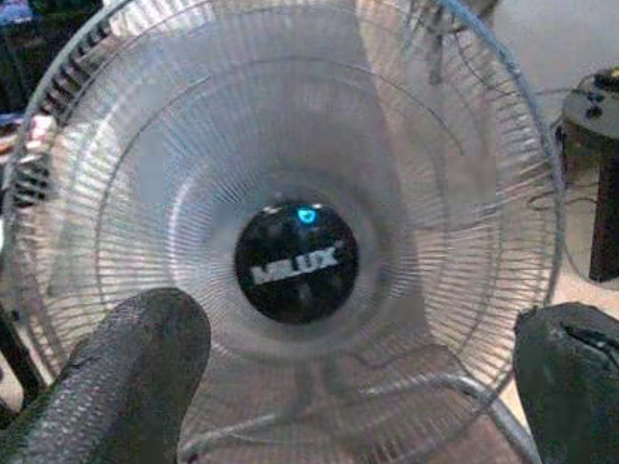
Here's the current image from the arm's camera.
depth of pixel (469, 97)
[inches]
17.8 inches
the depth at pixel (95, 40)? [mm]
424 millimetres
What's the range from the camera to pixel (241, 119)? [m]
0.439 metres
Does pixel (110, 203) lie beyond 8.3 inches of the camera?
Yes
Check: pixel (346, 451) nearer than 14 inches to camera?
No
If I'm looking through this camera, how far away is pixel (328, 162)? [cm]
44.7 centimetres
